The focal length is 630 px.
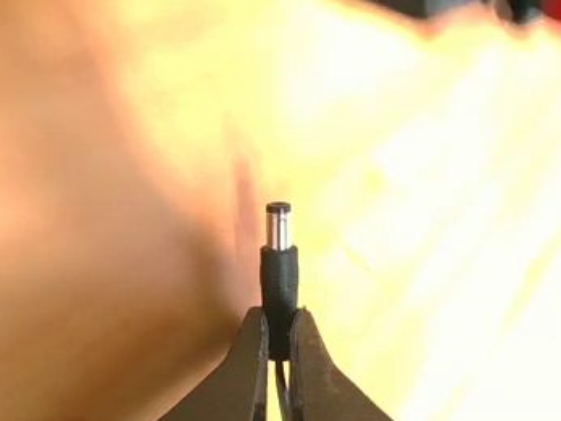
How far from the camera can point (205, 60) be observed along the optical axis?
131mm

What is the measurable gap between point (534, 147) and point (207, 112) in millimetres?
204

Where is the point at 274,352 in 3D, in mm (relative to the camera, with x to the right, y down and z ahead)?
(-1, 25, 111)

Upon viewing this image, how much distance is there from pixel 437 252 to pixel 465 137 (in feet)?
0.142

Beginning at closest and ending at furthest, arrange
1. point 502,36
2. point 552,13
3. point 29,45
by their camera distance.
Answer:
point 552,13
point 29,45
point 502,36

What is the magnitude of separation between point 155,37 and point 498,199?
18.5 centimetres

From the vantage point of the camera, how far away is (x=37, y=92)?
10.4 cm

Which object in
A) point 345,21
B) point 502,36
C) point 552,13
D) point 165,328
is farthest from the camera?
point 502,36

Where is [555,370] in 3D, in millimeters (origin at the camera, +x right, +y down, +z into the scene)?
(160, 93, 360)

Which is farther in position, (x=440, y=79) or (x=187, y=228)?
(x=440, y=79)

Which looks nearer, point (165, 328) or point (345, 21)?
point (165, 328)

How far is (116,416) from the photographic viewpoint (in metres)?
0.123

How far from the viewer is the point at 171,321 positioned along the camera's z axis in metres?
0.132

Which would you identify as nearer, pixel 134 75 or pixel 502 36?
pixel 134 75

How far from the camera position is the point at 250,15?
0.458 ft

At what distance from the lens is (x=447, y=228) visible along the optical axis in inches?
9.00

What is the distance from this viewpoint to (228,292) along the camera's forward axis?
14.4cm

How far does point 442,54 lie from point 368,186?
5.8cm

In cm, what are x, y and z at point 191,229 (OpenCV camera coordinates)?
(-1.9, 0.4, 13.3)

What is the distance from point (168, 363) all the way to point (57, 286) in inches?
1.30

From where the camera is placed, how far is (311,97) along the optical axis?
0.159 m

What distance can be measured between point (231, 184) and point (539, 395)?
0.910 feet

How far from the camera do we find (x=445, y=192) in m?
0.224
